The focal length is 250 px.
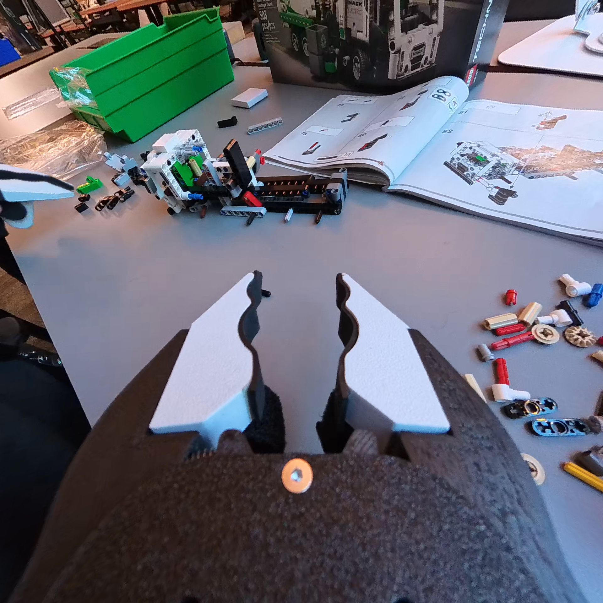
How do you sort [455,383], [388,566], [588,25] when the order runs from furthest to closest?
[588,25]
[455,383]
[388,566]

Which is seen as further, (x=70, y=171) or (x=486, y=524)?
(x=70, y=171)

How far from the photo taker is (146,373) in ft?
0.25

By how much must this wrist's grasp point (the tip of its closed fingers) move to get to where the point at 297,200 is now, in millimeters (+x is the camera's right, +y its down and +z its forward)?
(-3, -90, 110)

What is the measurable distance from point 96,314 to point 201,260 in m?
0.11

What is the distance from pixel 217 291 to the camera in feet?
0.74

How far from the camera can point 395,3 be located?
28.6 centimetres

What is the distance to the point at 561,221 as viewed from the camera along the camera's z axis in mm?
186

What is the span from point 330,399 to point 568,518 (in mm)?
114

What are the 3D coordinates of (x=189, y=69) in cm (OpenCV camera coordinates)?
(-21.0, -43.6, 47.5)

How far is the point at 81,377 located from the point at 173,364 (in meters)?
0.20

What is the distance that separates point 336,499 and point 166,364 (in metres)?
0.06

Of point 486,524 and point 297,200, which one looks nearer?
point 486,524

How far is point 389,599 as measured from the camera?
1.44 inches

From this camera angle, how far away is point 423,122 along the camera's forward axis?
261mm

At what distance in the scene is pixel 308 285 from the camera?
20.9 centimetres

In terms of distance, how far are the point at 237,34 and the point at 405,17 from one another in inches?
26.71

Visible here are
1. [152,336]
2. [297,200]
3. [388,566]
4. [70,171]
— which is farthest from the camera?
[70,171]

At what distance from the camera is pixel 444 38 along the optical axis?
279mm

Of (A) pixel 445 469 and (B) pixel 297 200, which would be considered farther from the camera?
(B) pixel 297 200

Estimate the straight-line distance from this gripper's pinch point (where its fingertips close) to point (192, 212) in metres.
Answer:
0.22

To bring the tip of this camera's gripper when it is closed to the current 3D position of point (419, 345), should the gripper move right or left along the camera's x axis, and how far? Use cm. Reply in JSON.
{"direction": "right", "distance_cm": 4.1}

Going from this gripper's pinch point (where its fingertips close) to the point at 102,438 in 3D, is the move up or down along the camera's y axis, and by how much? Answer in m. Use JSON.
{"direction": "down", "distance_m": 0.047}

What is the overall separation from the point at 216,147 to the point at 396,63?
0.27 meters

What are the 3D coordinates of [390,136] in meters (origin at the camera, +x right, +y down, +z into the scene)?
(0.090, -0.167, 0.256)

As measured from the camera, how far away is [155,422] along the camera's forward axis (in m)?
0.06

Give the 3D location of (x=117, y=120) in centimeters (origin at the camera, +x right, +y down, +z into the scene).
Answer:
(-31.6, -31.0, 43.3)
